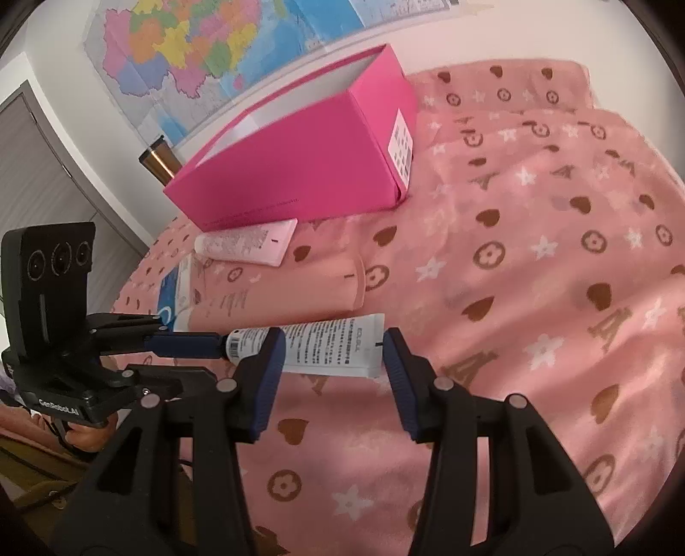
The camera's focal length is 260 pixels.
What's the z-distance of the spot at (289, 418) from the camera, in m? Looks like 0.130 metres.
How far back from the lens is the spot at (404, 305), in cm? About 14.9 centimetres from the camera.
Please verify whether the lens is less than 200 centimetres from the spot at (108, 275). yes
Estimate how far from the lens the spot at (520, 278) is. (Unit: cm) The spot at (520, 278) sits about 11.9 centimetres away.
